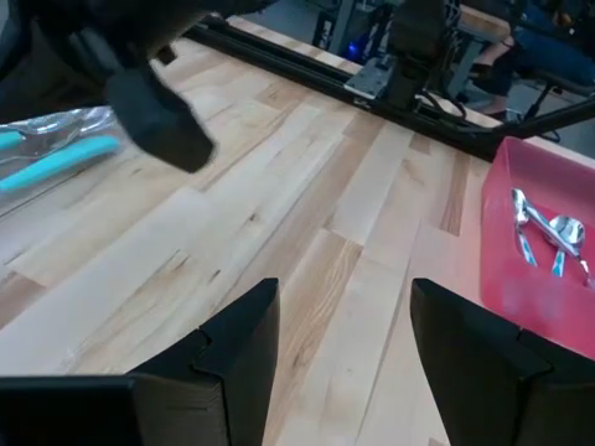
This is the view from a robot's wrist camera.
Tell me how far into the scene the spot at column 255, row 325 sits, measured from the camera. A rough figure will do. around 8 cm
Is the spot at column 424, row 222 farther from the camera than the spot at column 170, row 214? yep
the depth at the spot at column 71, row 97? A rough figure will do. around 22 cm
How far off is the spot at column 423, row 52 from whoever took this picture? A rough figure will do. around 53 cm
